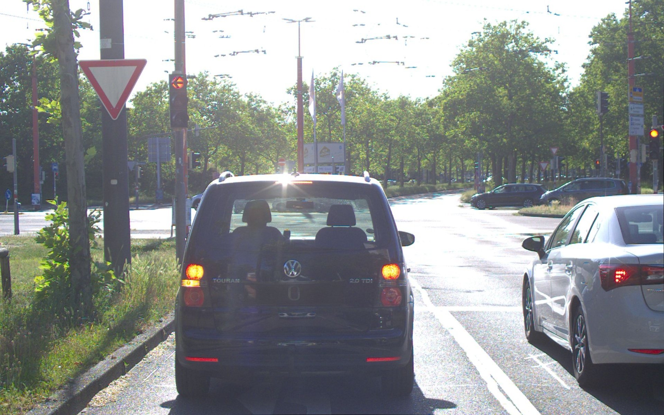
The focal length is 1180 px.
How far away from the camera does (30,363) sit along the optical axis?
888 centimetres

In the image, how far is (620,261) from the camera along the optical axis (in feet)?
30.1

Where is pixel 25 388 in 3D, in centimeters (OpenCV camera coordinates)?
(-203, 123, 791)

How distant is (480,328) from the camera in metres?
13.0

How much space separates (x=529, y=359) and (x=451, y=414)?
8.75 ft

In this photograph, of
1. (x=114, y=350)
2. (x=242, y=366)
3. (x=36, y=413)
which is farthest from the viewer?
(x=114, y=350)

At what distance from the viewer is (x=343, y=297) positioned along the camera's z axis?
7.96m

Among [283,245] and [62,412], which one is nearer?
[62,412]

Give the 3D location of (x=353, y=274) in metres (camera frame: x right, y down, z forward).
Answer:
(0.16, 0.47, 7.94)

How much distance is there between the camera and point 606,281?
8588 mm

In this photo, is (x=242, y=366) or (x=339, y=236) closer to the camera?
(x=242, y=366)

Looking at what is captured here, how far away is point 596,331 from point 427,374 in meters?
1.61

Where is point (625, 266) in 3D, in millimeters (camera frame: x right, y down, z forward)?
(2071, 441, 8300)

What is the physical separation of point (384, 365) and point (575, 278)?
2.27 metres

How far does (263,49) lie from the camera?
1294 inches

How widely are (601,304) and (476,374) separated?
151cm

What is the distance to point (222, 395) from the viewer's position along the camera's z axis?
8.28 metres

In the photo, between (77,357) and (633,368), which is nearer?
(633,368)

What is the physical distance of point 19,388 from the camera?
26.6ft

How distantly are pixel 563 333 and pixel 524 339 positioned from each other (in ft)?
6.52

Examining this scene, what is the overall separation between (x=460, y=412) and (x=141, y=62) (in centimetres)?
783

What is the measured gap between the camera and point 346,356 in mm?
7967

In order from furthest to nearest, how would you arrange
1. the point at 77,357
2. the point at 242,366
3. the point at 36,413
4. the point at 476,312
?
the point at 476,312 > the point at 77,357 > the point at 242,366 > the point at 36,413
